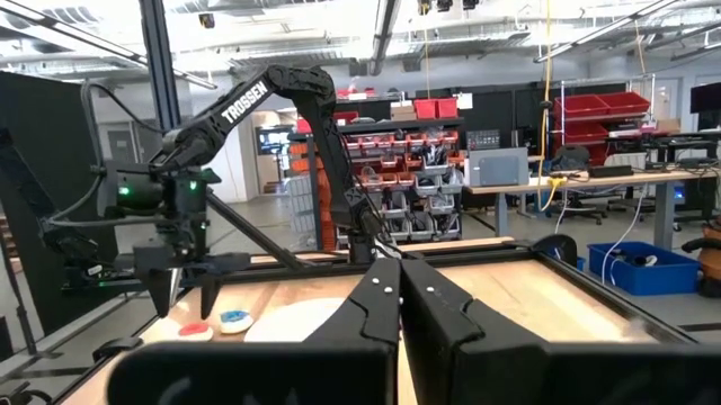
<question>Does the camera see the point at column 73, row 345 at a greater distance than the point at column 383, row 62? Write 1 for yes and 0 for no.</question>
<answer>0</answer>
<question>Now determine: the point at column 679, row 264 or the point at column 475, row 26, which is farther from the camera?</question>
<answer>The point at column 475, row 26</answer>
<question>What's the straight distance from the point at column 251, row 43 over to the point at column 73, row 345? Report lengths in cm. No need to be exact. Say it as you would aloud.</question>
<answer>Three hundred sixty-three centimetres</answer>
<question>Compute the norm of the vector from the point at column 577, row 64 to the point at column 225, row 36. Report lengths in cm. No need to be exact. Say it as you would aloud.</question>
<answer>Four hundred forty-four centimetres</answer>
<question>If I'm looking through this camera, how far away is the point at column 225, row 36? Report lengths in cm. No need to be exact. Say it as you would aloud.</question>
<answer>Four hundred thirty-one centimetres</answer>
